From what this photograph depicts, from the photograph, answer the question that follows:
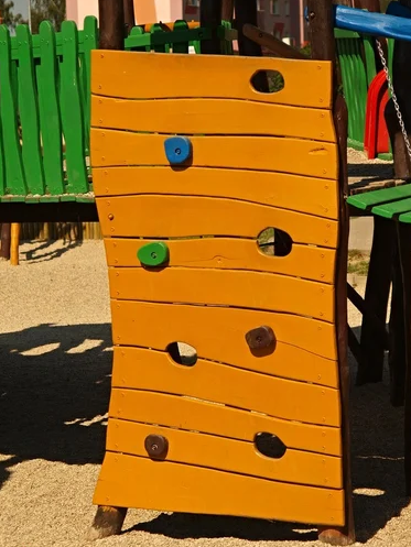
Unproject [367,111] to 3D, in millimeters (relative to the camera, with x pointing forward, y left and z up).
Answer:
(8265, -1104, 1103)

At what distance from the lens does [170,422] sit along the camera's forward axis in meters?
6.53

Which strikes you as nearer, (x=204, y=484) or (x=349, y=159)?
(x=204, y=484)

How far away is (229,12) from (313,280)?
5.02 m

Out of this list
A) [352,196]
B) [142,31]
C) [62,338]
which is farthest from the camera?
[62,338]

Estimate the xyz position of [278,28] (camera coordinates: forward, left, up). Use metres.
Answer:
(58.11, -3.48, 11.76)

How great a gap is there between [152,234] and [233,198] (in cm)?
50

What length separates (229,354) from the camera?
639 cm

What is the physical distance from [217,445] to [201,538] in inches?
21.2

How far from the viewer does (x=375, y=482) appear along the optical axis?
751 centimetres

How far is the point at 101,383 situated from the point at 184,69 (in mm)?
5009

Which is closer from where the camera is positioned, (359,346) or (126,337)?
(126,337)

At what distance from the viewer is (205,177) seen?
630 centimetres

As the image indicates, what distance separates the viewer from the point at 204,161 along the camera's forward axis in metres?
6.30

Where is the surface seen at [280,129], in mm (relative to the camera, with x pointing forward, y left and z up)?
(6154, -380, 733)

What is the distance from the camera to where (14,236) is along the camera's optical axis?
17.7 metres

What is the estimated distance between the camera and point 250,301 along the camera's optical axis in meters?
6.31

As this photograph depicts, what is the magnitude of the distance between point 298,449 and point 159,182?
1.58m

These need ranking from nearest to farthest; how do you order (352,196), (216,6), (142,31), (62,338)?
1. (352,196)
2. (142,31)
3. (216,6)
4. (62,338)

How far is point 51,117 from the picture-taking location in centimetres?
701

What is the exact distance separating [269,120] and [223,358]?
4.18 feet

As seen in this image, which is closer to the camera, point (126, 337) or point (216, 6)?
point (126, 337)

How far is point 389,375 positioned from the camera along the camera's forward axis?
10301mm
